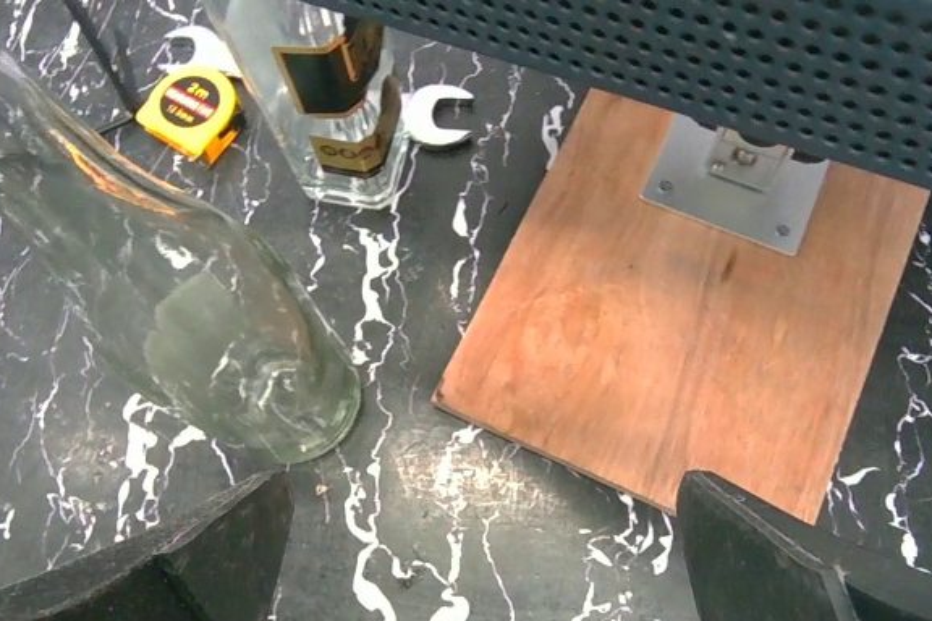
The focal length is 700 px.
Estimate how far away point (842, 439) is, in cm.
38.9
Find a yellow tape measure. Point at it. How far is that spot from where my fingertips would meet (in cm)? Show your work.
Where the fingertips would meet: pixel (482, 485), depth: about 14.9 cm
Yellow tape measure: pixel (188, 114), depth: about 44.8 cm
Forward = object depth - fingertip depth = 44.8 - 14.9 = 29.9 cm
Right of the fingertips: about -19.3 cm
Down from the fingertips: about -20.0 cm
Straight-line distance = sqrt(forward^2 + right^2 + down^2) = sqrt(29.9^2 + (-19.3)^2 + (-20.0)^2) = 40.8 cm
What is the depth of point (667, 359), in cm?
40.4
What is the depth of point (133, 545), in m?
0.097
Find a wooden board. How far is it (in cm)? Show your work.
Location: (664, 356)
Edges: (509, 249), (864, 374)
Span in the image = sqrt((864 - 509)^2 + (374 - 249)^2) = 376 px
Real span: about 21.8 cm
Depth = focal length * real span / span in the image = 700 * 21.8 / 376 = 40.6 cm
